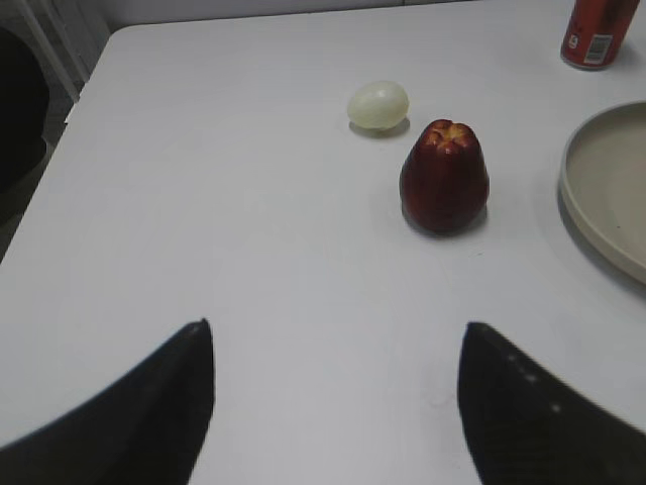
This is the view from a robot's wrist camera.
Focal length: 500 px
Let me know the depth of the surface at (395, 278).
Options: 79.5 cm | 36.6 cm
36.6 cm

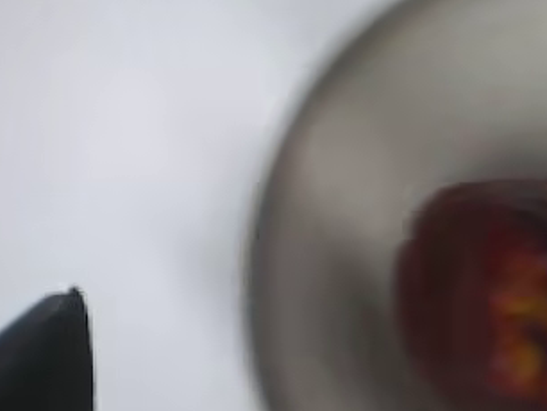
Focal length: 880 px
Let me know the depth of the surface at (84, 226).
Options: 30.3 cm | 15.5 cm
30.3 cm

